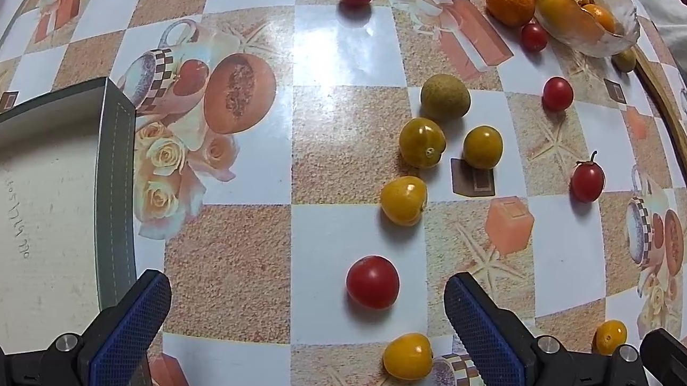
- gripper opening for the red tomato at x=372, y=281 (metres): 0.023
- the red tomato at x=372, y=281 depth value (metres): 0.128
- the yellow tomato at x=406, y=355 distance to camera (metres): 0.118
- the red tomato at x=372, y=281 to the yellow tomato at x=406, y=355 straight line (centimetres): 3.6
